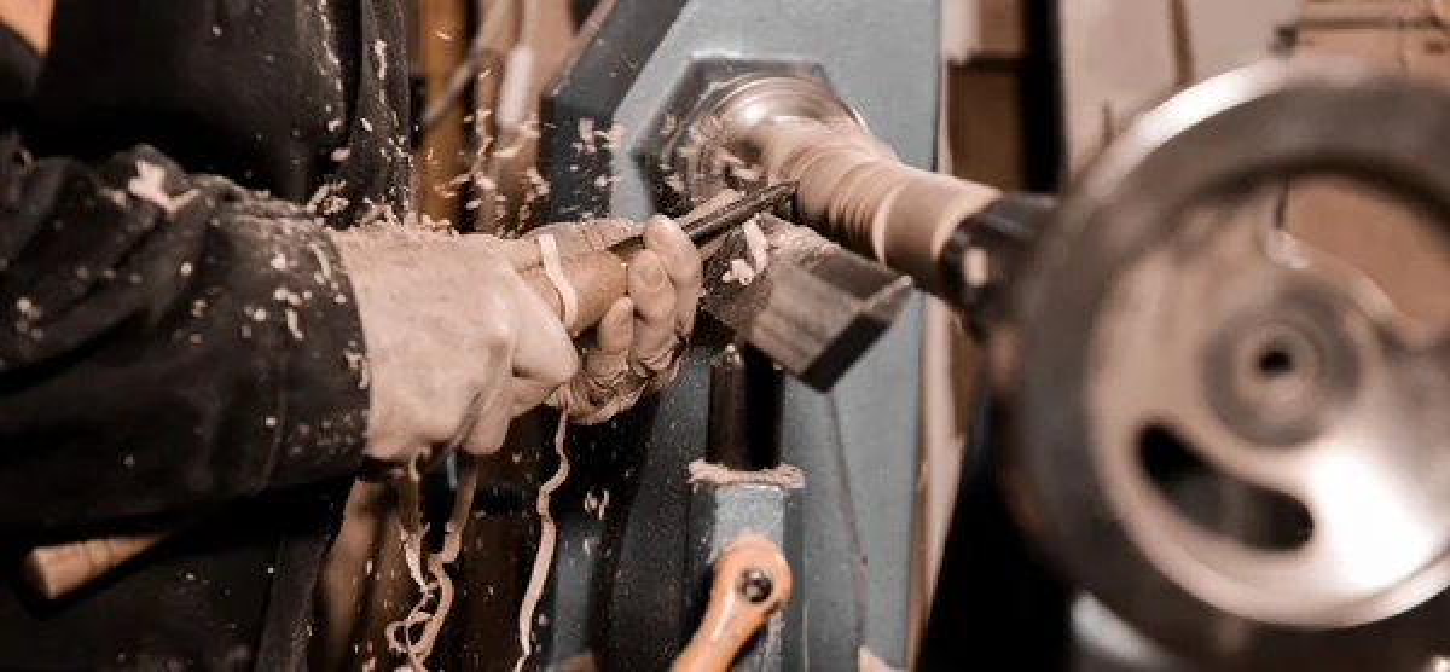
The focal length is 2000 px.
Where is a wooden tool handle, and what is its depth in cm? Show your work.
Location: (85, 559)
Edges: (25, 578), (182, 525)
Size in the image = √((182 − 25)² + (578 − 525)²) = 166 px
Actual size ≈ 8.5 cm
Distance from the camera = focal length × actual size / size in the image = 2000 × 8.5 / 166 = 102.4 cm
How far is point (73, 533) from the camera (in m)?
1.015
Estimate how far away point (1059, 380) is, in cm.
77.2
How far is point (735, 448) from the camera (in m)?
1.138
